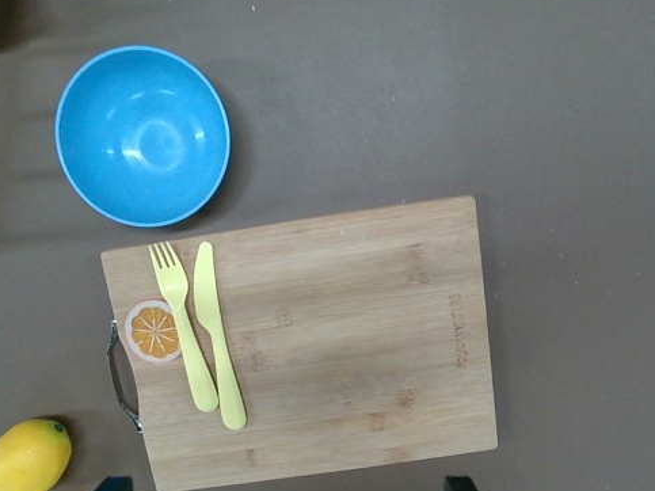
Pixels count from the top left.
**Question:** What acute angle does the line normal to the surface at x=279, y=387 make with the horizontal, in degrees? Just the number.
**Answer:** 89

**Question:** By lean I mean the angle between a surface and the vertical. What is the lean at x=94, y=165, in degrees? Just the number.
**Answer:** 40

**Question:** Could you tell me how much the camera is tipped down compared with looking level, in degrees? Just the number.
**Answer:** 84

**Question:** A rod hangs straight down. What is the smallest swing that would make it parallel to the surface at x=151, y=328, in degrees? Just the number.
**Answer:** 87

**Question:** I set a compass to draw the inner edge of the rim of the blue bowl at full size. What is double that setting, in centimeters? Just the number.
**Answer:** 12.6

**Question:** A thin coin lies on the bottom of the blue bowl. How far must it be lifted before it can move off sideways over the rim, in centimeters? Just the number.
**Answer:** 4.0

